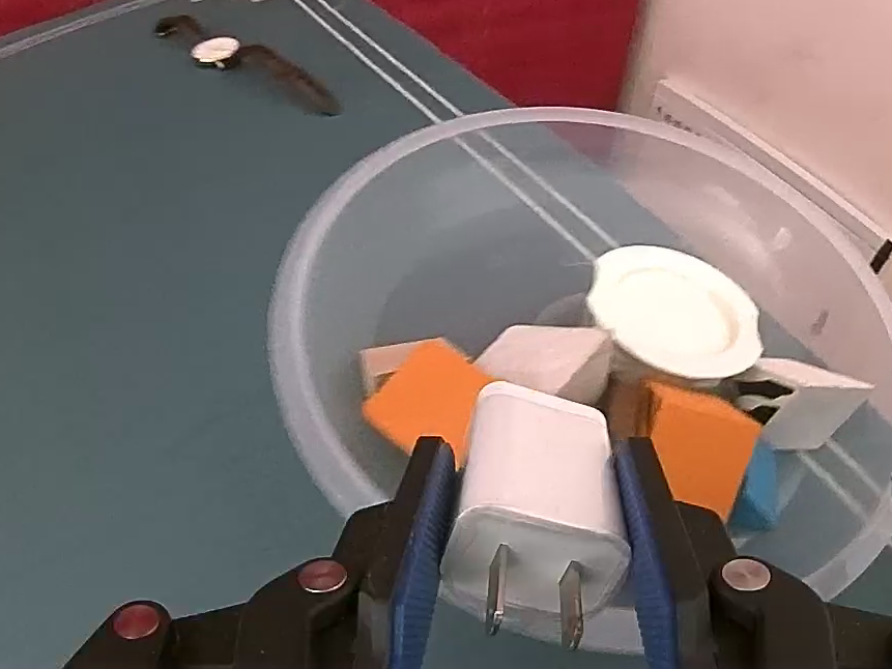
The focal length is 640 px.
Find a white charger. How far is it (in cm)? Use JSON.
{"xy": [539, 540], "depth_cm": 10.0}
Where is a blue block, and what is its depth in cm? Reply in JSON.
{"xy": [757, 498], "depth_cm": 19.0}
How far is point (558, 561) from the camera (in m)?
0.101
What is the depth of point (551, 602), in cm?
10.6
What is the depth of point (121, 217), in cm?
24.5
